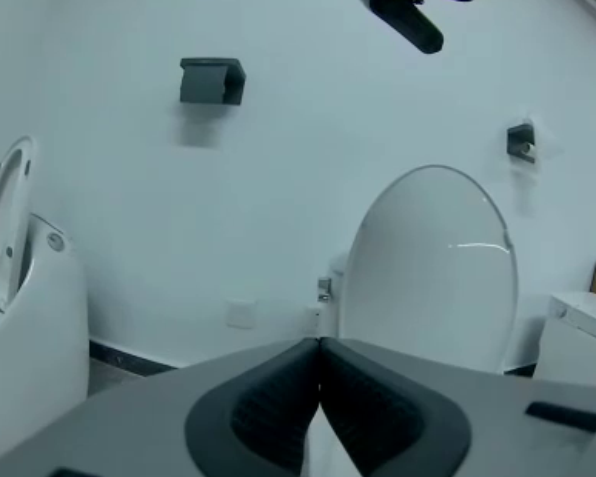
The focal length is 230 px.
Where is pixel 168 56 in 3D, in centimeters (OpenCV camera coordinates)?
(-48.7, -65.6, 66.3)

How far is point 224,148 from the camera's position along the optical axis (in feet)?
2.285

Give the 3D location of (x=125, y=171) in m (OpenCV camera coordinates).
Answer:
(-0.617, -0.230, 0.719)

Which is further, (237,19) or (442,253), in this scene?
(237,19)

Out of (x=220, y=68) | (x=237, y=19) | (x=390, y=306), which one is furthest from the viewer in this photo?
(x=237, y=19)

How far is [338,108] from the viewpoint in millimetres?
671

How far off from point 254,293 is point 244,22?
95.4cm

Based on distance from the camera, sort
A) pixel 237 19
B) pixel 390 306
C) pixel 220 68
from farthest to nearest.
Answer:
pixel 237 19
pixel 220 68
pixel 390 306

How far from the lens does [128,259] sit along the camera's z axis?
0.753 meters

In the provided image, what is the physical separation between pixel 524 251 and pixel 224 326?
4.014 ft

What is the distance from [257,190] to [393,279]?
0.487 metres

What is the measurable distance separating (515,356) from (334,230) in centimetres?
110.3

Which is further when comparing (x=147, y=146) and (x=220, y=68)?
(x=147, y=146)

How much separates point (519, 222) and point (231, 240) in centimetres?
111.1

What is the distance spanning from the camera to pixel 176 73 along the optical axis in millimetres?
670

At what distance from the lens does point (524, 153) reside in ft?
2.021

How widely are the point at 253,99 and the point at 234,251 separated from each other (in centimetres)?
49.3

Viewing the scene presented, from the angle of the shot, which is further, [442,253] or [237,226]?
[237,226]

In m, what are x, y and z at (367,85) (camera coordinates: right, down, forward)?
(0.222, -0.508, 0.660)

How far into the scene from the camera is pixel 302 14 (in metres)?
0.632

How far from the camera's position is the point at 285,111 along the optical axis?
2.221ft

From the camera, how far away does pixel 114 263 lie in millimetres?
760

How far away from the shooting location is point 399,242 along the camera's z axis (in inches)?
15.24
